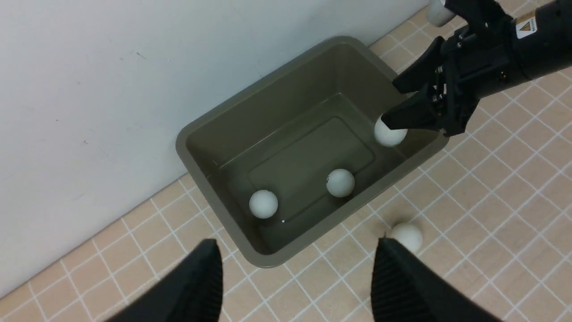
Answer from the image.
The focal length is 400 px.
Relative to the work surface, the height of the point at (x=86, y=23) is 29.0 centimeters.
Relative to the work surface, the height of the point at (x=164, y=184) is 0.0 centimeters.
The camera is 53.8 centimeters above the work surface.
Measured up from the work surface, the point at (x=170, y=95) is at 15.6 centimeters.
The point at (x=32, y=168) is 17.3 centimeters above the work surface.
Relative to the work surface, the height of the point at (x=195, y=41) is 20.7 centimeters.
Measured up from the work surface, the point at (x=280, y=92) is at 6.8 centimeters.
